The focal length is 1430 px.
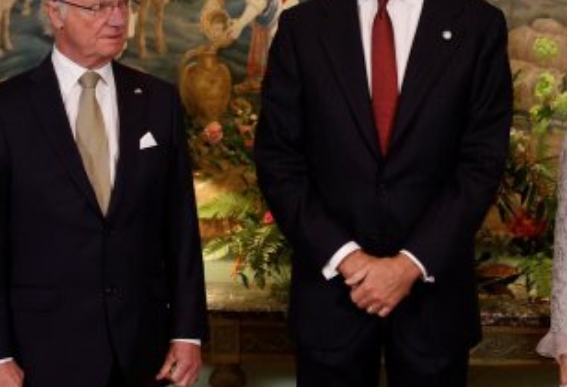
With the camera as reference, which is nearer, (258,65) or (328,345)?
(328,345)

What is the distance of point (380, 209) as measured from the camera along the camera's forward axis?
3.48 m

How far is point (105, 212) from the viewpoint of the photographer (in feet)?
11.2

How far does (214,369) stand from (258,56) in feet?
3.54

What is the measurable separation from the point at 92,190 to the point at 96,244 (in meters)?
0.13

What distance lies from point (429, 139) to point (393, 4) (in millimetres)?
366

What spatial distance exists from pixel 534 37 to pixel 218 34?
1080 mm

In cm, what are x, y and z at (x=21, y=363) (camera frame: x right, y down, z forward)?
(-62, 40, 339)

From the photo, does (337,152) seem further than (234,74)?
No

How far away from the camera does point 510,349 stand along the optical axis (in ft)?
14.4

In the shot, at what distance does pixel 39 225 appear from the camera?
3376mm

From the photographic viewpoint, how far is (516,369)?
200 inches

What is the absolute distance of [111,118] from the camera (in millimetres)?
3482

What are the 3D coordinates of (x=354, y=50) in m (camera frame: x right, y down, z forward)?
(0.18, -0.35, 3.54)

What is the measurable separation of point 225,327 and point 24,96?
1.31 meters

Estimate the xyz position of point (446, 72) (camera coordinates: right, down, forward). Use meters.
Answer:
(0.40, -0.29, 3.49)

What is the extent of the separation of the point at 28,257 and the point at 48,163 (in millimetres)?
228

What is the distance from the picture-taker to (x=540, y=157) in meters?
4.58

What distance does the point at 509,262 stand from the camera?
475 cm

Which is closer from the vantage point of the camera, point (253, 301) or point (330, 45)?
point (330, 45)

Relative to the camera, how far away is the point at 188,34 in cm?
493
